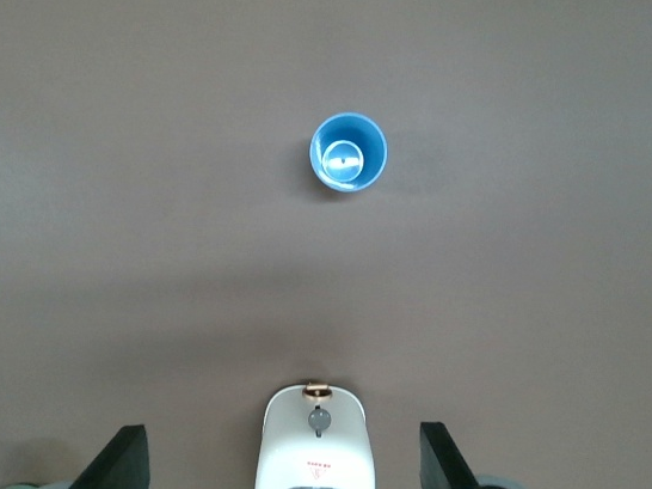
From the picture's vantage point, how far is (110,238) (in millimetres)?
616

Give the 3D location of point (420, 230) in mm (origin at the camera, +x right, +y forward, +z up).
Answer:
(126, 620, 19)

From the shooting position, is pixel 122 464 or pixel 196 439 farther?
pixel 196 439

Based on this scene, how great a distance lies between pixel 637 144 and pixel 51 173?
773mm

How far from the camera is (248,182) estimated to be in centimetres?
61.2

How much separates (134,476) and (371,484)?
1.404 ft

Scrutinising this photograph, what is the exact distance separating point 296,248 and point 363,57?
259mm

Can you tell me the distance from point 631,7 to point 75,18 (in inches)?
27.76

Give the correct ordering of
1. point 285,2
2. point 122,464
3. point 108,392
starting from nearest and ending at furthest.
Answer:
1. point 122,464
2. point 285,2
3. point 108,392

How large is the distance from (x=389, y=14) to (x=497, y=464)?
24.74 inches

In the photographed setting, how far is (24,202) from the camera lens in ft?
2.001

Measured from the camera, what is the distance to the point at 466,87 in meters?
0.605

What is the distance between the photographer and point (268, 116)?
1.986 feet

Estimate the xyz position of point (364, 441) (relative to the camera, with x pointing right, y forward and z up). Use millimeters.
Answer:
(45, 523, -227)

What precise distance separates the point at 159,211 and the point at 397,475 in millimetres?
497

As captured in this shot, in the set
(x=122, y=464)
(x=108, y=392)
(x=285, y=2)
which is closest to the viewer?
(x=122, y=464)

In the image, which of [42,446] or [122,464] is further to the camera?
[42,446]

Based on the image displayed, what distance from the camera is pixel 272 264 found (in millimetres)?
622

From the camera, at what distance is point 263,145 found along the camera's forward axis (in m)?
0.608

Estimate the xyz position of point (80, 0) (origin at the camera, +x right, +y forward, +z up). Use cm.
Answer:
(-31.3, 58.9, 31.1)

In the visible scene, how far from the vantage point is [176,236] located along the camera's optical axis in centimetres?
61.7

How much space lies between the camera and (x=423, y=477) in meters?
0.146

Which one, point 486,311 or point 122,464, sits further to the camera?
point 486,311
